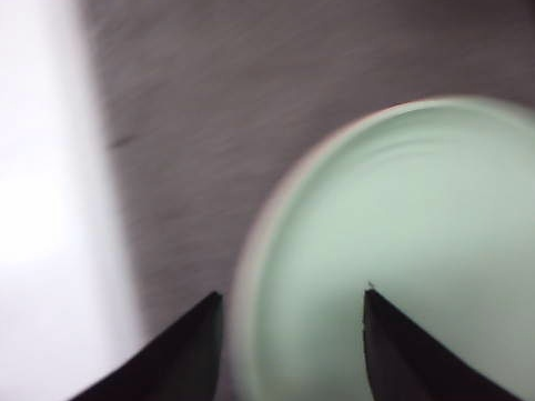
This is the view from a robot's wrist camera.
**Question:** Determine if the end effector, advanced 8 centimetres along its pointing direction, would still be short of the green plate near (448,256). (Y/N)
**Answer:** Y.

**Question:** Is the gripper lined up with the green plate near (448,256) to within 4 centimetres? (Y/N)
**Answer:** N.

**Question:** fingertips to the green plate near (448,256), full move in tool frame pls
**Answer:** Right 7.8 centimetres, down 5.1 centimetres, forward 11.8 centimetres.

